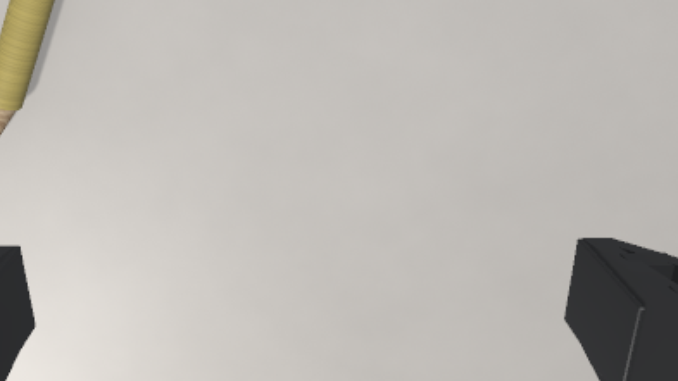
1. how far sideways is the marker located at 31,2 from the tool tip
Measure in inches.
Left 4.7 in
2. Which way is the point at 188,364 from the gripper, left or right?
Left
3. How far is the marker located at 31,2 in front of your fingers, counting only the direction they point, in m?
About 0.194 m
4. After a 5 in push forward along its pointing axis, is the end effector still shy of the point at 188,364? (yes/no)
Yes
